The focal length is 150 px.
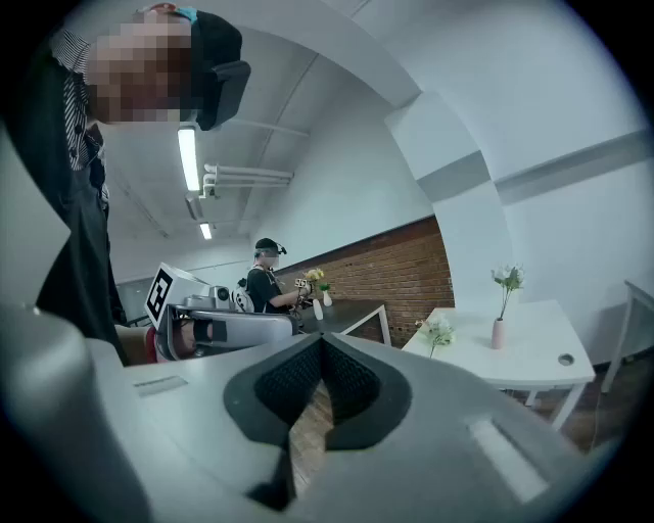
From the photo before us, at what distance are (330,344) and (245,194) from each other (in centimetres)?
363.5

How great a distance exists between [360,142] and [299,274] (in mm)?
2408

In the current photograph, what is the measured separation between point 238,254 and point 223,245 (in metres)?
0.582

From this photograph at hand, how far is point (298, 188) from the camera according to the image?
226.2 centimetres

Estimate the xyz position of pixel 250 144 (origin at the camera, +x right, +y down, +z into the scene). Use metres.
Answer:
(-1.093, -1.735, 1.876)

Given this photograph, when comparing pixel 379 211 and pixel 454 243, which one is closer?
pixel 454 243

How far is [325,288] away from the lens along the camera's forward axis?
1945 millimetres

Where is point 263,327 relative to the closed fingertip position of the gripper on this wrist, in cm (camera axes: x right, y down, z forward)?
(-4.5, 0.5, 1.5)

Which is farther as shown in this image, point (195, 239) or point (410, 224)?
point (195, 239)

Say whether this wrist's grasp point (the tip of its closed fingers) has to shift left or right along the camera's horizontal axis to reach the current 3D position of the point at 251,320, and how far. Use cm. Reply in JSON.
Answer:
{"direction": "left", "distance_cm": 5.5}

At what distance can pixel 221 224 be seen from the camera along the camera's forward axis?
369.9 centimetres

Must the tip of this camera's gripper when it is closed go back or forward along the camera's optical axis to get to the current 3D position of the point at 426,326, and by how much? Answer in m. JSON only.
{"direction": "forward", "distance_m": 0.656}

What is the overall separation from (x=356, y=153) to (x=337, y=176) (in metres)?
0.324

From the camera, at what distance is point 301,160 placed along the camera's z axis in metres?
2.069

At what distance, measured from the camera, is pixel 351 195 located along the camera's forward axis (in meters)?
1.507

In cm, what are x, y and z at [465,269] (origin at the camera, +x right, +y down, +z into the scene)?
(90.6, 6.0, 78.2)

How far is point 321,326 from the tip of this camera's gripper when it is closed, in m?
1.359

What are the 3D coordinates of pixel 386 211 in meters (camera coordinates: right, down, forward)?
(0.540, -0.410, 1.235)

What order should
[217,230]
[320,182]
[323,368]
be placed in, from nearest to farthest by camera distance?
[323,368] < [320,182] < [217,230]

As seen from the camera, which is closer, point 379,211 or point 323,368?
point 323,368

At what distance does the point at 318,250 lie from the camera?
84.38 inches

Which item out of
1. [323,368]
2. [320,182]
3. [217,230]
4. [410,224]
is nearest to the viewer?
[323,368]

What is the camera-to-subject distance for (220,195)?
96.45 inches

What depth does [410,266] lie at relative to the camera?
1.287 metres

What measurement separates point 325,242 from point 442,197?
1398 millimetres

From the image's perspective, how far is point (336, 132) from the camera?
1.460 m

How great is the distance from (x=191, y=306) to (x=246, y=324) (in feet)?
0.249
